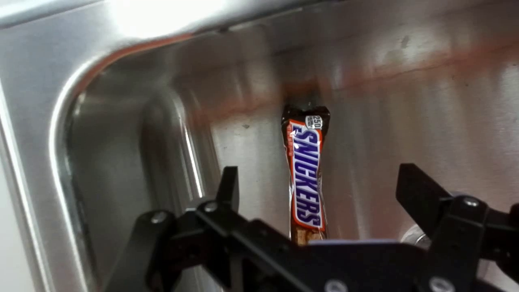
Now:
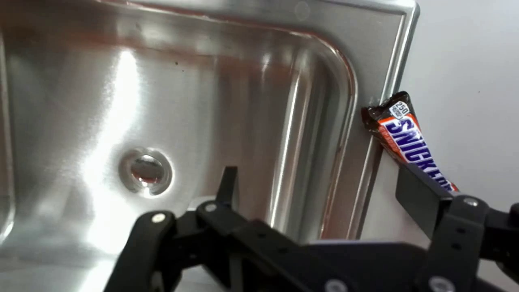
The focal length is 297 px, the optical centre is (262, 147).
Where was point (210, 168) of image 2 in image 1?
out of view
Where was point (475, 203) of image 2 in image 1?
on the gripper
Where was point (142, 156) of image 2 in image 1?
hidden
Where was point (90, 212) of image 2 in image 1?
out of view
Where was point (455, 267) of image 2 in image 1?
on the gripper
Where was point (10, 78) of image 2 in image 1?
hidden
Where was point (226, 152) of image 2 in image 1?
out of view
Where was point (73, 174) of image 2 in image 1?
out of view
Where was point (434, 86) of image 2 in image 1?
out of view
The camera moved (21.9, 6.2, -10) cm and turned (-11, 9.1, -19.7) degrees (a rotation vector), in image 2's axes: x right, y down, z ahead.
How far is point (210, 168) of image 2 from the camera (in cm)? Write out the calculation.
In image 1: out of view, so can't triangulate
Depth by eye: about 37.3 cm
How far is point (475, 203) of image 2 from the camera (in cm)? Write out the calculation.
In image 1: it moves with the camera, so can't triangulate
Depth by eye: about 11.5 cm
